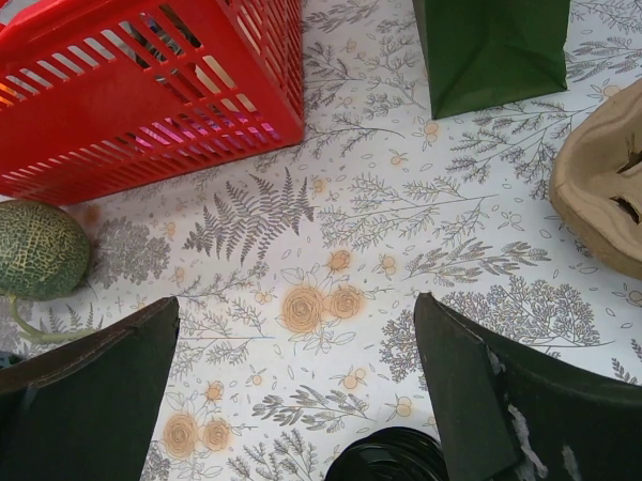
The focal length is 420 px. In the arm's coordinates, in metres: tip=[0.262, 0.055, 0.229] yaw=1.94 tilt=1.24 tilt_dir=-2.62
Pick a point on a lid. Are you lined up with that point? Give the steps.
Lid: pixel (393, 466)
Spot straight below the gripper: (410, 357)
Error right in the picture ≈ -0.009 m
Error up in the picture ≈ -0.074 m
Picture right, in the arm's axes = (cos(yaw), sin(yaw)) = (cos(1.94), sin(1.94)) = (-0.361, 0.933)
Picture up, in the arm's axes = (-sin(yaw), cos(yaw)) = (-0.933, -0.361)
Move = error right × picture right + error up × picture up = -0.009 × (-0.361, 0.933) + (-0.074) × (-0.933, -0.361) = (0.072, 0.018) m
New position = tip + move = (0.262, 0.055) + (0.072, 0.018) = (0.334, 0.073) m
Length of the move = √(0.072² + 0.018²) = 0.074 m
Lined up (within 0.02 m)? 0.074 ≥ 0.02, so no
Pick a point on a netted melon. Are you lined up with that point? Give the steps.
Netted melon: pixel (27, 250)
Spot straight below the gripper: (410, 357)
Error right in the picture ≈ -0.359 m
Error up in the picture ≈ 0.110 m
Picture right, in the arm's axes = (cos(yaw), sin(yaw)) = (cos(1.94), sin(1.94)) = (-0.361, 0.933)
Picture up, in the arm's axes = (-sin(yaw), cos(yaw)) = (-0.933, -0.361)
Move = error right × picture right + error up × picture up = -0.359 × (-0.361, 0.933) + 0.110 × (-0.933, -0.361) = (0.027, -0.375) m
New position = tip + move = (0.262, 0.055) + (0.027, -0.375) = (0.289, -0.320) m
Length of the move = √(0.027² + (-0.375)²) = 0.376 m
Lined up (within 0.02 m)? 0.376 ≥ 0.02, so no
